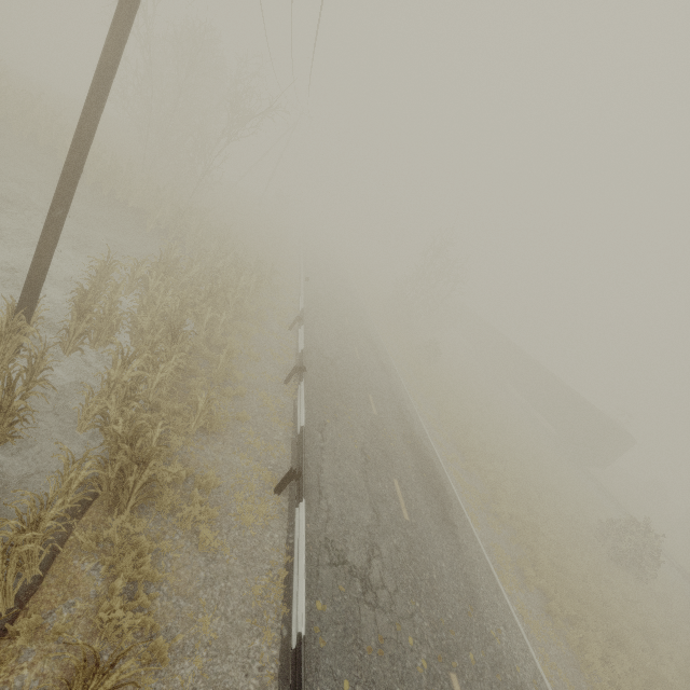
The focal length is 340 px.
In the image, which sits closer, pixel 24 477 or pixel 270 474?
pixel 24 477

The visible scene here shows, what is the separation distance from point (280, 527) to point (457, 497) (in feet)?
27.9

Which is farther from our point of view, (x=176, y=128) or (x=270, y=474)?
(x=176, y=128)

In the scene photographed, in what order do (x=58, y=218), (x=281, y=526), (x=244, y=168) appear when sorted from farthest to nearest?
1. (x=244, y=168)
2. (x=281, y=526)
3. (x=58, y=218)

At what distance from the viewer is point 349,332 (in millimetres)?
22469

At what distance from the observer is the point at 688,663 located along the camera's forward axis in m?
14.2

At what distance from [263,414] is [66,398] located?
4.85 m

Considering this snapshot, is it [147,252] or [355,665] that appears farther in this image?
[147,252]

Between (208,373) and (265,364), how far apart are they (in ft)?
9.10

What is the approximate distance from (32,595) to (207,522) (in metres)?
2.60

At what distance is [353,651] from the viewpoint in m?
6.27

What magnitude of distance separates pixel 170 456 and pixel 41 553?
2502mm

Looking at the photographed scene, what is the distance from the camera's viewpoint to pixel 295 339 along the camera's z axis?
663 inches

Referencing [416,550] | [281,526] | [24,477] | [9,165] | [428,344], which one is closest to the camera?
[24,477]

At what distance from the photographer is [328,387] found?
14.3 metres

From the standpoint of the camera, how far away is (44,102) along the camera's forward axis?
22641mm

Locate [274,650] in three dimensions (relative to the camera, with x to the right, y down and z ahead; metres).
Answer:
(-1.17, 5.06, 5.71)

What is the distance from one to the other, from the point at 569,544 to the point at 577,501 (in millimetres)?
7762

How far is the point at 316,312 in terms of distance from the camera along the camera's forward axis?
21891 mm

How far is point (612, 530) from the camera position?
18.9 m
